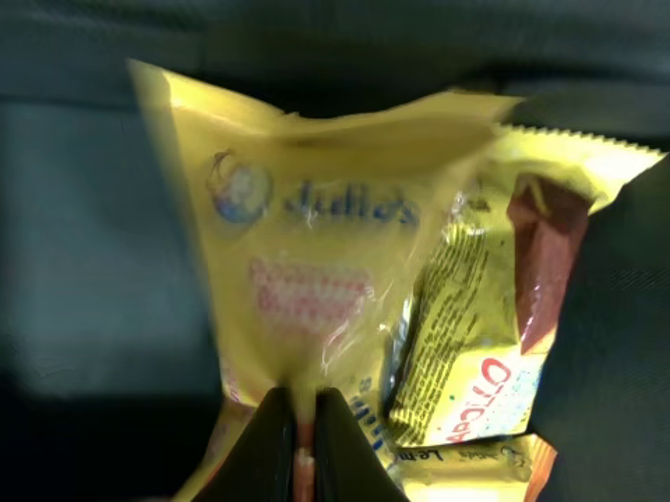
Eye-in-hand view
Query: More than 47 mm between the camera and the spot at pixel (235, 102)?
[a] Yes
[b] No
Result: [a] Yes
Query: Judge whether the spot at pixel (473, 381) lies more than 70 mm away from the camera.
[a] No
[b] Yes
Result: [b] Yes
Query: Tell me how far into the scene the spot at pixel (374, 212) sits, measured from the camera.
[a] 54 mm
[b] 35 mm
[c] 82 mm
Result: [c] 82 mm
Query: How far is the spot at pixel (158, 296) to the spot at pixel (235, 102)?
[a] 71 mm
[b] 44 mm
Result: [a] 71 mm
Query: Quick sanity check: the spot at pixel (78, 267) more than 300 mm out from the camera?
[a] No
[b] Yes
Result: [a] No
